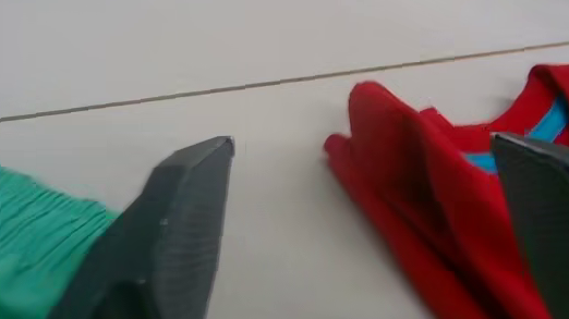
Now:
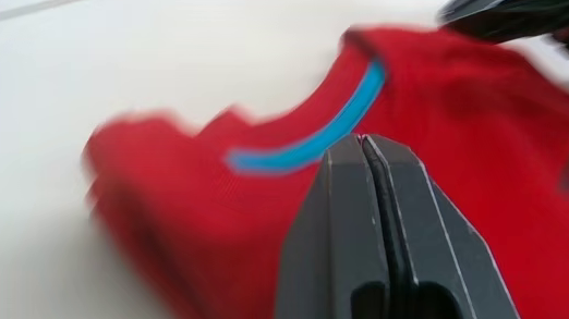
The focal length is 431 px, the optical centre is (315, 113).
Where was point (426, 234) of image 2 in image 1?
on the gripper
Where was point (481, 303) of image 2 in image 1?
on the gripper
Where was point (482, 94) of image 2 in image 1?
out of view
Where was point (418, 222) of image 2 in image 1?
on the gripper
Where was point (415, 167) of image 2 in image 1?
on the gripper
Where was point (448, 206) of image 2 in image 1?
on the gripper
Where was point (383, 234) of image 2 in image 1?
on the gripper
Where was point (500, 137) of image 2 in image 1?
out of view
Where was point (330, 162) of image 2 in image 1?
on the gripper
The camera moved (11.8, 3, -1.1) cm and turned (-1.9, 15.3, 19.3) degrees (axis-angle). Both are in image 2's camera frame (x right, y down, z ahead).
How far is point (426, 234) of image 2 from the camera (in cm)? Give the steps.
In image 1: it moves with the camera, so can't triangulate
Depth by eye ≈ 6.3 cm
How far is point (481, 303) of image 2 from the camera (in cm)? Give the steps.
In image 1: it moves with the camera, so can't triangulate
Depth by eye ≈ 5.6 cm
